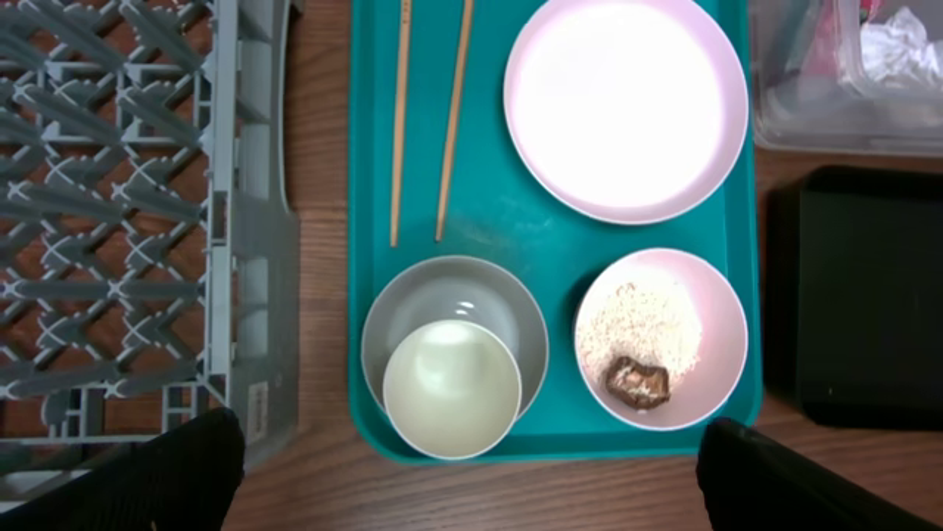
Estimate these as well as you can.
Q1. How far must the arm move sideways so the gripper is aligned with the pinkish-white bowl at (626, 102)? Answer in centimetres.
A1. 11.9 cm to the right

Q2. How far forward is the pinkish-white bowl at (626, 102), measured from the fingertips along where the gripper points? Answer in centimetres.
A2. approx. 31.5 cm

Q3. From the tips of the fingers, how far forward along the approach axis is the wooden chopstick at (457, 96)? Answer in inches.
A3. approx. 12.1 in

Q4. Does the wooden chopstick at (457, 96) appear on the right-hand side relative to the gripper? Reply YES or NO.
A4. NO

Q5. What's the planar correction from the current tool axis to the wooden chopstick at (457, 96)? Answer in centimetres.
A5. 1.1 cm to the left / 2.9 cm up

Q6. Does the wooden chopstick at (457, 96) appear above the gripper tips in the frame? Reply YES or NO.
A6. YES

